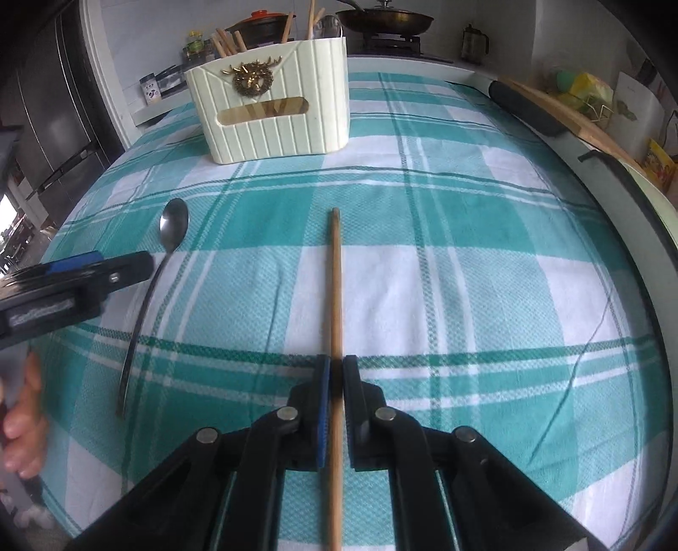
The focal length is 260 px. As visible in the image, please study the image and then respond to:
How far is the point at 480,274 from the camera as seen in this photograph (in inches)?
5.93

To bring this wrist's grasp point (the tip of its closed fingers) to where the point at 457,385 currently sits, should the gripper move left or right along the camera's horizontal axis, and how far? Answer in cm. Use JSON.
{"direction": "right", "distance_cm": 6.1}

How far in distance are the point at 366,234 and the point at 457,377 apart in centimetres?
10.9

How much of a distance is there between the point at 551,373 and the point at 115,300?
321 mm

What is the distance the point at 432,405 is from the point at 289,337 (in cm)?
8.3

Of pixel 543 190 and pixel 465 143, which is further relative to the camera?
pixel 465 143

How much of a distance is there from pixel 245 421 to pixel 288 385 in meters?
0.030

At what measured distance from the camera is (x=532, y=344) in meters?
0.121

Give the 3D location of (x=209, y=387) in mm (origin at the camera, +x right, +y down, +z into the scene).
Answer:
(-69, 51, 124)

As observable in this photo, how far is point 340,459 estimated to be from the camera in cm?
10.2

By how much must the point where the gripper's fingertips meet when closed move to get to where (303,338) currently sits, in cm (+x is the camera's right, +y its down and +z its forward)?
(-1.8, -1.2, 0.8)

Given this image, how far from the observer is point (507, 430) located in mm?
99

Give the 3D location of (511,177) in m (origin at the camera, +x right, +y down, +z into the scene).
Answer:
(0.189, -0.124, 0.211)

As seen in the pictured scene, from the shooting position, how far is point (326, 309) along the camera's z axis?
0.146m

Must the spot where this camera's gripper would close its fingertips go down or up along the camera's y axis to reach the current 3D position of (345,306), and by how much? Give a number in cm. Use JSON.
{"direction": "up", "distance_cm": 2.9}

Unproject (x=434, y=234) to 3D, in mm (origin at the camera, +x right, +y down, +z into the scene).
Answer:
(70, -41, 171)

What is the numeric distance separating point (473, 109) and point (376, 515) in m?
0.556

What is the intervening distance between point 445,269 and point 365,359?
0.077 metres

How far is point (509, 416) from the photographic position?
4.04 inches

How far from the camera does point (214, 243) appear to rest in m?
0.184

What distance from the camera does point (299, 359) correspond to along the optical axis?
0.131 meters

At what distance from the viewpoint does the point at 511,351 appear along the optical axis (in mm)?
121

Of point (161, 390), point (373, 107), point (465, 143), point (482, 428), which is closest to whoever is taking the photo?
point (482, 428)

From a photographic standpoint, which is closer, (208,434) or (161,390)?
(208,434)

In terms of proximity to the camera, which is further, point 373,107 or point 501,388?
point 373,107

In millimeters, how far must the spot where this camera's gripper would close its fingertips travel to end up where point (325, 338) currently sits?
16

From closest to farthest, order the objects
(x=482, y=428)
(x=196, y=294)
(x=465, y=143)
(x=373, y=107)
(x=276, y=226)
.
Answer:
(x=482, y=428) < (x=196, y=294) < (x=276, y=226) < (x=465, y=143) < (x=373, y=107)
